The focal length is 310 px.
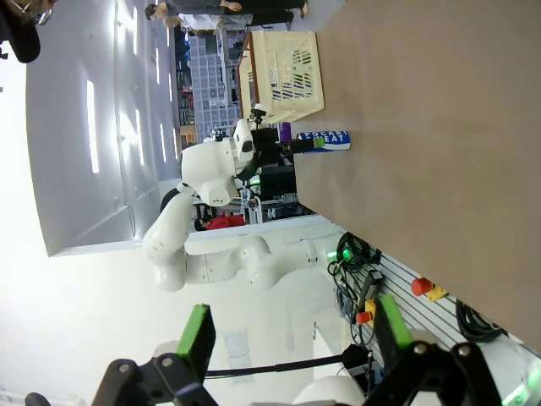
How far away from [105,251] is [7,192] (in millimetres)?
984

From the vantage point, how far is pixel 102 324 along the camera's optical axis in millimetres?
1950

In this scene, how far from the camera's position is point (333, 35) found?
71.9 centimetres

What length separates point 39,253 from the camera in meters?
1.81

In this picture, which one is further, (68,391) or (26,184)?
(68,391)

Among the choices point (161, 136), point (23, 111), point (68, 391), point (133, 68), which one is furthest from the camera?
point (161, 136)

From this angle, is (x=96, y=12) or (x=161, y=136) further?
(x=161, y=136)

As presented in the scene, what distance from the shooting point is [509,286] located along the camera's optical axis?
1.027 feet

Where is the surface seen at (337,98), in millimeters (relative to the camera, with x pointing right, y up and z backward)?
(179, 298, -775)

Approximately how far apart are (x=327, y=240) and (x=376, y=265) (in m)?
0.26

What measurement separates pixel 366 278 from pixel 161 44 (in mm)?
6866

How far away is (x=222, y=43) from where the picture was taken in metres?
6.38

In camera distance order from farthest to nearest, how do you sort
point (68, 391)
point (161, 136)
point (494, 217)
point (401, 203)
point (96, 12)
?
1. point (161, 136)
2. point (96, 12)
3. point (68, 391)
4. point (401, 203)
5. point (494, 217)

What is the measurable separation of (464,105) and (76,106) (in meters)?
3.32

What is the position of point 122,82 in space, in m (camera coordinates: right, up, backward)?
(-2.189, 1.859, -3.858)

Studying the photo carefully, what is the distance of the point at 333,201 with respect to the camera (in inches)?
36.26

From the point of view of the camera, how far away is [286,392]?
2.20 m

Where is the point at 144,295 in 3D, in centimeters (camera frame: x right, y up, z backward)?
(-88.6, -60.8, -196.6)

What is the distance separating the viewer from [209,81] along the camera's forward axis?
6586 mm

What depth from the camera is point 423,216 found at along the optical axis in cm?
50.3

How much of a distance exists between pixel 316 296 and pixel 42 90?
2891 mm

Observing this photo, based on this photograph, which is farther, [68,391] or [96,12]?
[96,12]

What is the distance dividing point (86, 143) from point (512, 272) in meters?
3.46
